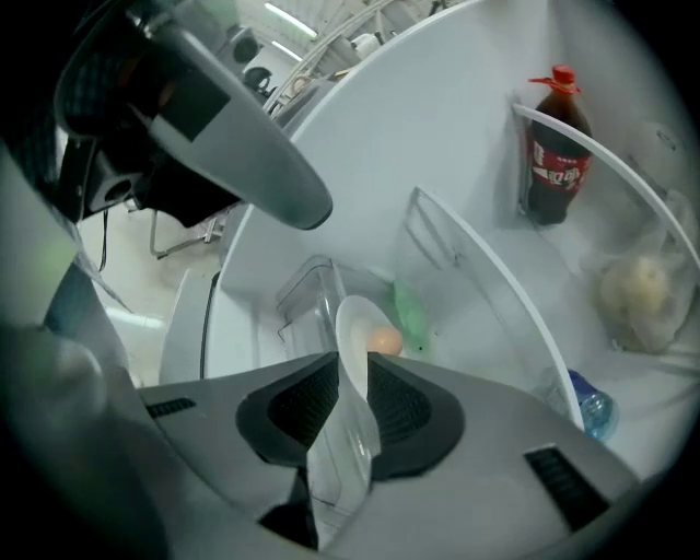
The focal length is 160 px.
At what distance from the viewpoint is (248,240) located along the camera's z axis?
0.627 ft

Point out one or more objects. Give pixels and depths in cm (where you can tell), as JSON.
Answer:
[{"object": "clear bag", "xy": [640, 290]}, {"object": "plate", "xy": [353, 323], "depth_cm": 20.1}, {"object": "egg", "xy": [383, 341], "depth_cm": 17.8}, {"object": "cola bottle", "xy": [556, 148]}]

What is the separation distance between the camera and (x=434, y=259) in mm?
355

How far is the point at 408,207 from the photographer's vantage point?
0.728 ft

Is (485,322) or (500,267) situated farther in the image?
(485,322)

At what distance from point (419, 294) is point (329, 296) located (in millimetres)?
299

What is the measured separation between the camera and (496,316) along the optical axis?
291 millimetres

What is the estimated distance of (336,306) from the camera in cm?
20.7

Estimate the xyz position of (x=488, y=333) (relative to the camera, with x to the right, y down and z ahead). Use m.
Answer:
(0.308, 0.129, 0.294)

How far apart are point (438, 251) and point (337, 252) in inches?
8.70

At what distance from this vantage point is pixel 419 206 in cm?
22.4

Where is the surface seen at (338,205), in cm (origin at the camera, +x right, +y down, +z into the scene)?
(-1.4, -8.6, 19.3)

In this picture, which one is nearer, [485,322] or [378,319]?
[378,319]

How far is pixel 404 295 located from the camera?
34.2cm

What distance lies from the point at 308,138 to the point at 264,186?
0.402 feet

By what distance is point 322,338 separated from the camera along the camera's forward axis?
18.8cm

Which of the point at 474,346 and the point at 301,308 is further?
the point at 474,346

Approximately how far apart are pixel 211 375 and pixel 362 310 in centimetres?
23.0
